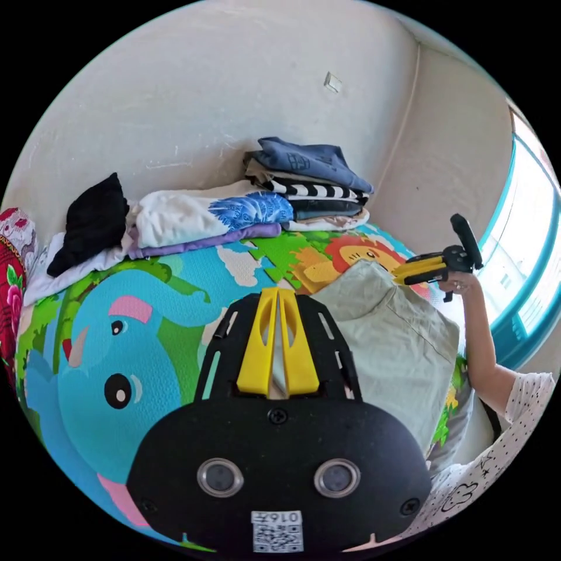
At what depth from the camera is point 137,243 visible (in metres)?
0.281

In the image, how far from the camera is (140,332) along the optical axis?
0.207m

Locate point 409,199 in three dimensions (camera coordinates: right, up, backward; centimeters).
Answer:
(134.9, 90.5, -128.3)

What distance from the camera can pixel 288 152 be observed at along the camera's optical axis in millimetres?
420

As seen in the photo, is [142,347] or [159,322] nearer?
[142,347]

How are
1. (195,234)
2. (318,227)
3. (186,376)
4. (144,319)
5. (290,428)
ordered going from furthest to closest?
(318,227)
(195,234)
(144,319)
(186,376)
(290,428)

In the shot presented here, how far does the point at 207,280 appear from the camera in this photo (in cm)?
32.8

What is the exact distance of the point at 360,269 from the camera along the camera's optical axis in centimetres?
45.4

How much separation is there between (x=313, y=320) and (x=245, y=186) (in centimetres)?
65.1

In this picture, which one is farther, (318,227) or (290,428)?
(318,227)

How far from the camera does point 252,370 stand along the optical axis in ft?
0.218

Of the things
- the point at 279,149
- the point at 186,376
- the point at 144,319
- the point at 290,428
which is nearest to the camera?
the point at 290,428

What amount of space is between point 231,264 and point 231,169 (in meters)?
0.571

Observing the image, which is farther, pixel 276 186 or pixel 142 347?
pixel 276 186

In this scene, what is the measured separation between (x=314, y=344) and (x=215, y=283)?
11.65 inches

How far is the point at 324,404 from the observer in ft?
0.157

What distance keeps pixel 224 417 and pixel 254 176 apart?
0.571m

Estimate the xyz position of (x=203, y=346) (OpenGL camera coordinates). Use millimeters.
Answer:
(-122, -94, -228)

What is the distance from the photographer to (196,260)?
1.184 feet

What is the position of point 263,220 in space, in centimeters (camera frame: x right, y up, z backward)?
(-4.7, 17.0, -41.2)

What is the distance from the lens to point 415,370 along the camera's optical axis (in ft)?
0.775

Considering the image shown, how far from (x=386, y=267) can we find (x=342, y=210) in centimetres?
28.7

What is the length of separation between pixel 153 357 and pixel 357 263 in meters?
0.550
